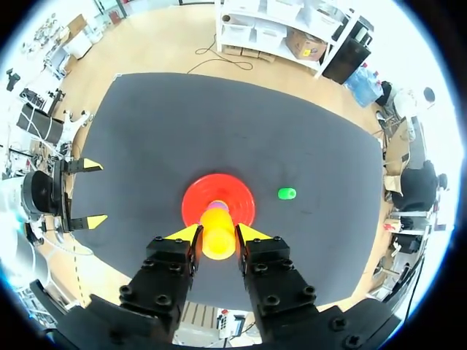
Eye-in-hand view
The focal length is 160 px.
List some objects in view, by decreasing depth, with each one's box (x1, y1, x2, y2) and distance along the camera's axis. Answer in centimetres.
cardboard box: [223, 45, 242, 56], 124.9 cm
cardboard box: [242, 48, 259, 58], 121.3 cm
cardboard box: [258, 52, 276, 63], 118.9 cm
white shelf: [220, 29, 320, 71], 108.0 cm
red plate: [182, 174, 255, 227], 34.3 cm
green cylinder: [277, 187, 296, 200], 33.7 cm

